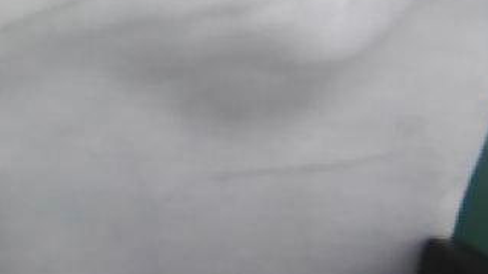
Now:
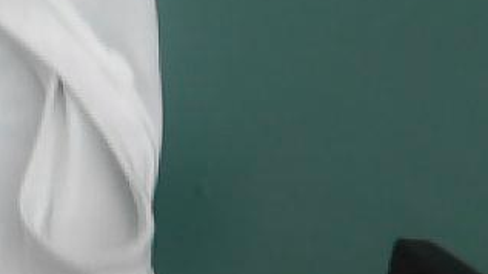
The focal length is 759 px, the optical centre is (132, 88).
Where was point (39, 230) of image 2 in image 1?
out of view
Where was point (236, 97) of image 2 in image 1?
out of view
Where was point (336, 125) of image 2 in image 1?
out of view
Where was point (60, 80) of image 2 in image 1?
out of view
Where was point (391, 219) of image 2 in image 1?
out of view
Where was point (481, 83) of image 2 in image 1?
out of view
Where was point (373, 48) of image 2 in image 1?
out of view
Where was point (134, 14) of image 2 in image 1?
out of view
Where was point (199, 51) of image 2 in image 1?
out of view
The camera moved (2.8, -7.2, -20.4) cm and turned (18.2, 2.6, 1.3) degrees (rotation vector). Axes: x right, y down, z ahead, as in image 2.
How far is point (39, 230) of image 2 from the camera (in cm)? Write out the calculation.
Same point in image 1: out of view, so can't triangulate
Depth by eye ≈ 30.7 cm
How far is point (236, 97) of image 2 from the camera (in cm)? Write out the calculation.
Same point in image 1: out of view, so can't triangulate
Depth by eye ≈ 32.0 cm
